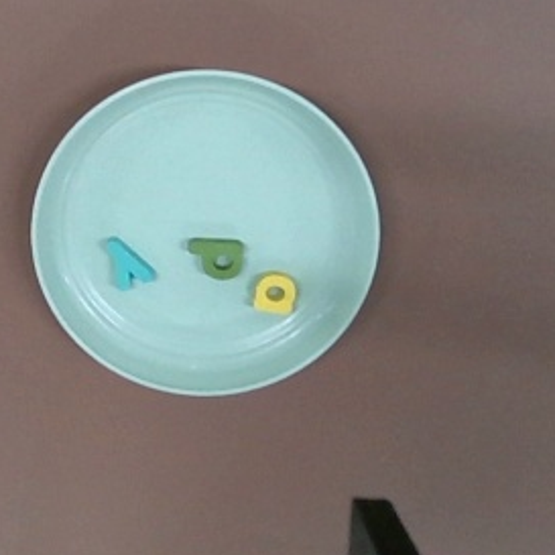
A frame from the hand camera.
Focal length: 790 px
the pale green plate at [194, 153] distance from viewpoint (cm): 45
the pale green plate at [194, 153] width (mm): 196
